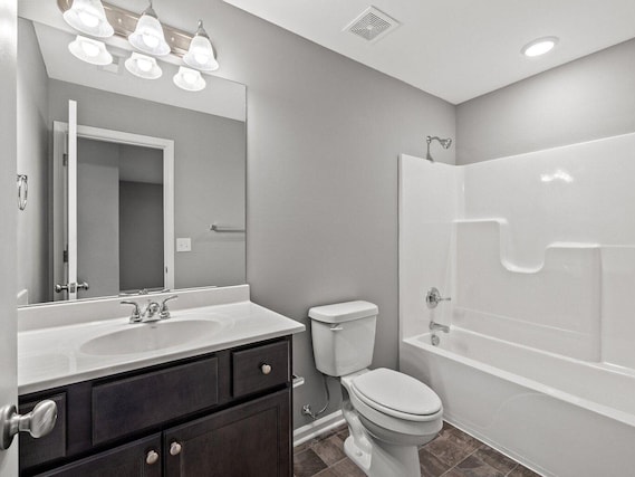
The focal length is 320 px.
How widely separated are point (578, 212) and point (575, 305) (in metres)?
0.61

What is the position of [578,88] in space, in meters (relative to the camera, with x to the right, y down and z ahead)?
(1.77, -1.01, 2.20)

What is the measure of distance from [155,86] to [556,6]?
6.85 ft

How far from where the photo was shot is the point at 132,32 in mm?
1410

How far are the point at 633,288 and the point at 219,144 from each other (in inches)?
99.4

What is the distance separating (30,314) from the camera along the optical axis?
120 cm

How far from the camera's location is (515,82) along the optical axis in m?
2.51

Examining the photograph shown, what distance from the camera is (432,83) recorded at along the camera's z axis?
252 centimetres

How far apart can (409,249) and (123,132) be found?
6.49 feet

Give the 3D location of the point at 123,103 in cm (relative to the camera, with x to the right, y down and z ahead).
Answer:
(-87, -60, 142)

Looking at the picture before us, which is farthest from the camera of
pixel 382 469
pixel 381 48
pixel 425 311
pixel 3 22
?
pixel 425 311

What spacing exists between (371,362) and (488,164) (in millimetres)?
1846

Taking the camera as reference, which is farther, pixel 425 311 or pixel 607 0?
pixel 425 311

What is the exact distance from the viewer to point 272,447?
1.23 m

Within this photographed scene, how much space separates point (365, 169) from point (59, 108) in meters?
1.68

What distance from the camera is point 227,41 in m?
1.67

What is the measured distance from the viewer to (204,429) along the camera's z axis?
1.07 metres

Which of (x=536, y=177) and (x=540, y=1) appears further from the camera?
(x=536, y=177)

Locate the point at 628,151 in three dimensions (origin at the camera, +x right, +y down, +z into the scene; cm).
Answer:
(187, -52, 195)

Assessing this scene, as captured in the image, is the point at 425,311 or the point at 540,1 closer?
the point at 540,1

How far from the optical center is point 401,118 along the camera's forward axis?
247 cm

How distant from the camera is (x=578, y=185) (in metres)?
2.16

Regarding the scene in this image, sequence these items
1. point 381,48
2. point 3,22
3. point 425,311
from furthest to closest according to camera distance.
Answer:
point 425,311 > point 381,48 > point 3,22
